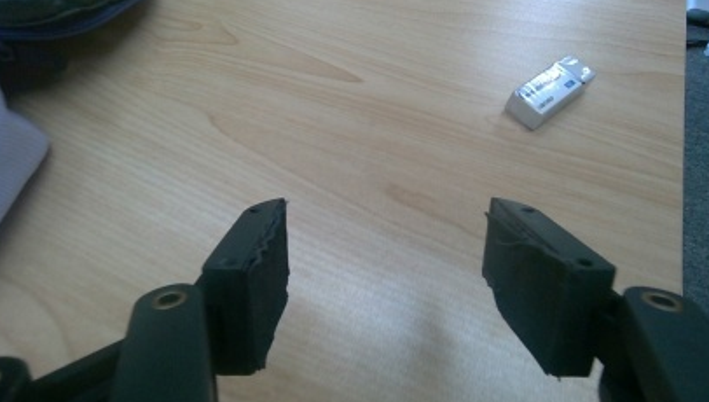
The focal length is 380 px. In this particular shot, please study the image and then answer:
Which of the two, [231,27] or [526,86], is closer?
[526,86]

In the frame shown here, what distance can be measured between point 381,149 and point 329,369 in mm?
93

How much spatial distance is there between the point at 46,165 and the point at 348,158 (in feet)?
0.434

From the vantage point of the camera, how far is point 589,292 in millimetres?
69

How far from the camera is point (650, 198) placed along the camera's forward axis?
0.160 metres

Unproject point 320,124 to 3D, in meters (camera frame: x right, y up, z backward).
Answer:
(-0.016, 0.035, -0.177)

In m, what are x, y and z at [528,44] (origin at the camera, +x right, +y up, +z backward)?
(0.094, 0.085, -0.205)

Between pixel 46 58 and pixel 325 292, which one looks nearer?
pixel 325 292

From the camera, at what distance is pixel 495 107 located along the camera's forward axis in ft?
0.600

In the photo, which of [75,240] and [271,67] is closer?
[75,240]

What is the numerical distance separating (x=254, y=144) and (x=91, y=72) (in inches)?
3.92

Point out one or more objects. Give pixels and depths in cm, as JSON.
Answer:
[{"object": "small white eraser", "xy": [549, 90], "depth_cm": 17.4}]

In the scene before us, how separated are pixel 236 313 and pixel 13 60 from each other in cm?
17.8

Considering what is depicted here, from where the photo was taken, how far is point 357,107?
0.598ft

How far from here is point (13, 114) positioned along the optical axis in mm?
151

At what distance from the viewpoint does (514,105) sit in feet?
0.578

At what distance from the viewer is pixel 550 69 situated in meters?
0.181

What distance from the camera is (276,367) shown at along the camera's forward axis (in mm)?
127
